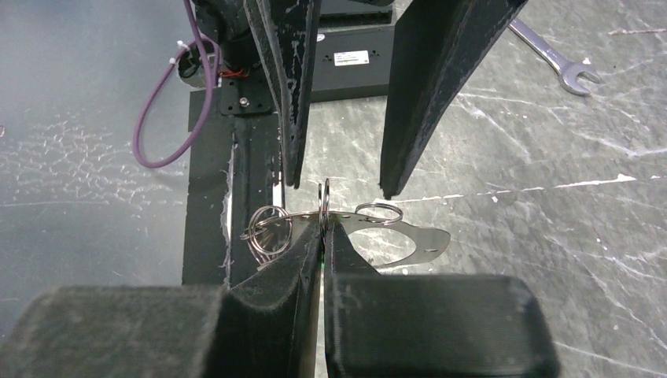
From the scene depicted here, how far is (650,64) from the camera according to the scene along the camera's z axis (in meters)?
0.47

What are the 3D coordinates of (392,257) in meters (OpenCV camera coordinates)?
(0.061, 0.080, 0.391)

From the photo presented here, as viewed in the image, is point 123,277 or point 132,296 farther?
point 123,277

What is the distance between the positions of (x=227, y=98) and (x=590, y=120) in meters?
0.48

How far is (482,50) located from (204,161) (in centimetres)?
40.2

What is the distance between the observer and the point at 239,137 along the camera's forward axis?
0.45 m

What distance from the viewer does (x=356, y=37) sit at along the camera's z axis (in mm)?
475

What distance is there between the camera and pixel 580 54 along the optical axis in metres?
0.48

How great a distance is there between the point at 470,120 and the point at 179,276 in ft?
1.34

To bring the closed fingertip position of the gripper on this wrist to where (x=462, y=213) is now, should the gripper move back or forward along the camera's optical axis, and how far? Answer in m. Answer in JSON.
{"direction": "forward", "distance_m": 0.257}

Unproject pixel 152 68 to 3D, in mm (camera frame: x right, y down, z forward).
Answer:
(-274, -174, 496)

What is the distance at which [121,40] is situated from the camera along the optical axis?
0.52 m

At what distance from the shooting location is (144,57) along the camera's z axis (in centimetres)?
50.4

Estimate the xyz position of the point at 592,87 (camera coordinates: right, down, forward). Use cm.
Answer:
(34.5, -13.6, 46.0)

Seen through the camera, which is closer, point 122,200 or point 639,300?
point 639,300

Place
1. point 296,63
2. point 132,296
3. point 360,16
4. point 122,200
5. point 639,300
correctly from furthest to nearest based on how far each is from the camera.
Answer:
point 360,16 > point 122,200 > point 639,300 > point 296,63 > point 132,296

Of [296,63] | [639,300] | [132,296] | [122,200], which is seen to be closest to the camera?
[132,296]

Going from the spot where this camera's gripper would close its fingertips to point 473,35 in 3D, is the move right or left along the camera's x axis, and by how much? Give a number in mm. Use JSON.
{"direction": "right", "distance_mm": 44}

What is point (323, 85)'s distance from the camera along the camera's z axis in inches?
17.75

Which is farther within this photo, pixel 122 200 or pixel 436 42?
pixel 122 200

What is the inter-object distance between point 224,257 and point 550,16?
1.879 ft

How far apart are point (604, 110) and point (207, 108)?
51.7cm

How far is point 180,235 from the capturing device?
406 millimetres

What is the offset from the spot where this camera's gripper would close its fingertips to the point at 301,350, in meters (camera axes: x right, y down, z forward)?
(-0.002, 0.012, -0.084)

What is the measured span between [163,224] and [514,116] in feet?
1.53

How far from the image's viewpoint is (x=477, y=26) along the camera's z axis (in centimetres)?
9.5

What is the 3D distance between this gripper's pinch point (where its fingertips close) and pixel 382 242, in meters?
0.26
